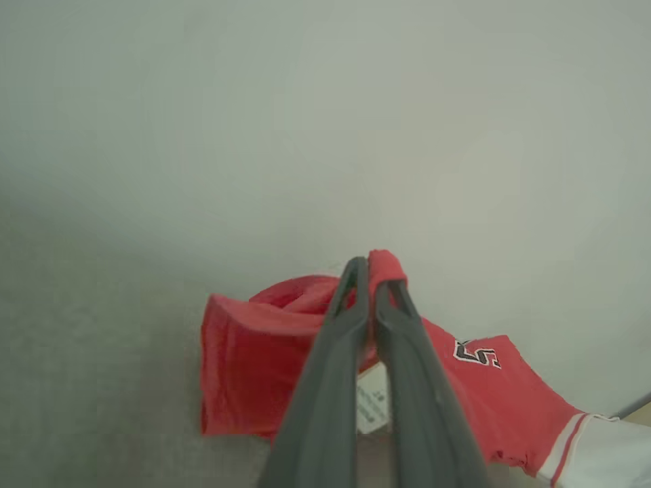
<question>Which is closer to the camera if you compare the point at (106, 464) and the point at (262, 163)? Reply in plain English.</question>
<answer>The point at (106, 464) is nearer.</answer>
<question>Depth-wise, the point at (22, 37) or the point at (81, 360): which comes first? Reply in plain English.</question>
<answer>Going with the point at (81, 360).</answer>
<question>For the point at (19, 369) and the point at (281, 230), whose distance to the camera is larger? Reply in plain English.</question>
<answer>It would be the point at (281, 230).</answer>
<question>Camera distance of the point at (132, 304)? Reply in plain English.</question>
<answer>It's about 7.8 inches away.</answer>
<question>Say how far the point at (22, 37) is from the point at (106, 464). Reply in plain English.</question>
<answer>Roughly 13.4 inches.</answer>
